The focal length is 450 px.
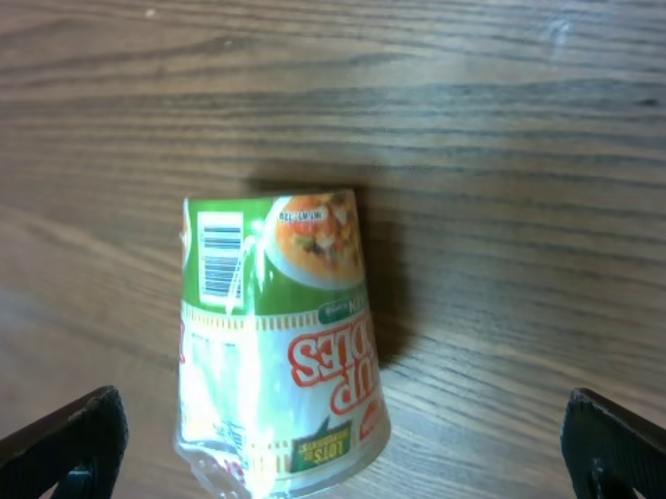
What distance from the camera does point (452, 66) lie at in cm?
18.0

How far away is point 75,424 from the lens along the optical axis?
79mm

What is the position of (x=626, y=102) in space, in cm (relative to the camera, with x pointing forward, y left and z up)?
(16.3, -10.9, 5.4)

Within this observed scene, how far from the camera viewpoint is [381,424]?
18.9 centimetres

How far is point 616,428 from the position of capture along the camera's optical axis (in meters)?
0.08

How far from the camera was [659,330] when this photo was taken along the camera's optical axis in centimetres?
18.3

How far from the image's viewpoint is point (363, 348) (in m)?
0.19

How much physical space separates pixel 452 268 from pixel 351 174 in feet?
0.21

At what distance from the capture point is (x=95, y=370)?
1.057ft

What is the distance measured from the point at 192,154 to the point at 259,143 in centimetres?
4.0

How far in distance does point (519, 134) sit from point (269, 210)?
4.10 inches

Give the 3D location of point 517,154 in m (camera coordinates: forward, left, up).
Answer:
(0.181, -0.075, 0.038)

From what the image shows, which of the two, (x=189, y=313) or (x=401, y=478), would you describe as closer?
(x=189, y=313)

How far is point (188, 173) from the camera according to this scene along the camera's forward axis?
0.790ft

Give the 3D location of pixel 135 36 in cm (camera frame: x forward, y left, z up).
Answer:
(22.7, 9.9, 10.7)

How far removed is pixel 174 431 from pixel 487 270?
0.24 metres

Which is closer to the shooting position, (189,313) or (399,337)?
(189,313)

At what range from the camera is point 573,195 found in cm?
17.8

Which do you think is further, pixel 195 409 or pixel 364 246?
pixel 364 246

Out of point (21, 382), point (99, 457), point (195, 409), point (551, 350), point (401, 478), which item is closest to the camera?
point (99, 457)

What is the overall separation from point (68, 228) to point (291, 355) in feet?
0.65

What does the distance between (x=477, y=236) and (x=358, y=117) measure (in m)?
0.07

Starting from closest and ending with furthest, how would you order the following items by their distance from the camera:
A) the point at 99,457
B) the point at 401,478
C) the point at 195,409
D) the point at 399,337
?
the point at 99,457 < the point at 195,409 < the point at 399,337 < the point at 401,478
